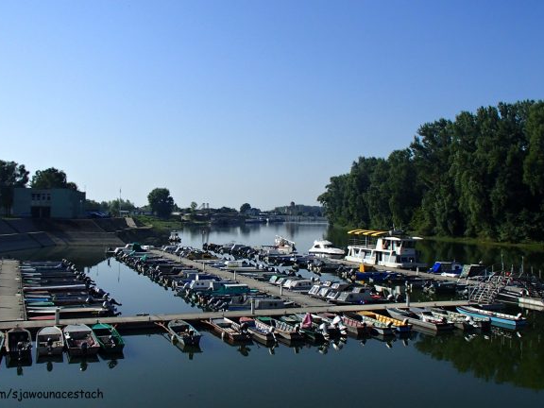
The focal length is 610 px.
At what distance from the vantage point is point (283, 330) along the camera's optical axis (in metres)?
31.5

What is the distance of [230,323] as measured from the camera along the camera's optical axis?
107 feet

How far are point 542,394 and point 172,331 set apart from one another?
1729 centimetres

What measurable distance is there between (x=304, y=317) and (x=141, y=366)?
412 inches

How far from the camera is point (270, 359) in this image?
92.4ft

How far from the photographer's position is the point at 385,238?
215ft

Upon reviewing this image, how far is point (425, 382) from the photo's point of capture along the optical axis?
25693 millimetres

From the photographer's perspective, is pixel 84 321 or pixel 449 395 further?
pixel 84 321

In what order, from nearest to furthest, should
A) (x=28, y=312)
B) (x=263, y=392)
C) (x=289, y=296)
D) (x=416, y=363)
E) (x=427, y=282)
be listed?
(x=263, y=392), (x=416, y=363), (x=28, y=312), (x=289, y=296), (x=427, y=282)

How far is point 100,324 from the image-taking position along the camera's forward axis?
102ft

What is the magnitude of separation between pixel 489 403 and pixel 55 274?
1599 inches

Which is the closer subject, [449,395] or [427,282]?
[449,395]

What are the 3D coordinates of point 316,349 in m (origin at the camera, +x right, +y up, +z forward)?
(2.20, -7.16, 29.87)

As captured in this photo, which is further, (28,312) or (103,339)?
(28,312)

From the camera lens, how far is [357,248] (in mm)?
71548

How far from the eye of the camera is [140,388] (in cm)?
2358

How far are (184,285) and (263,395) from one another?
25405 millimetres

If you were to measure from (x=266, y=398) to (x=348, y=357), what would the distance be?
6.87 metres

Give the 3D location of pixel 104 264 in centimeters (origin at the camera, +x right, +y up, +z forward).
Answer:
(-2013, -732, 7251)

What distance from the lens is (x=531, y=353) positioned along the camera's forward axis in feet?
100

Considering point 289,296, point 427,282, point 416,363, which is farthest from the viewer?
point 427,282

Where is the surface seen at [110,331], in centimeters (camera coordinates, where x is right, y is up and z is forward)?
(-797, -634, 2991)

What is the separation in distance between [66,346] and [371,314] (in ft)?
56.3
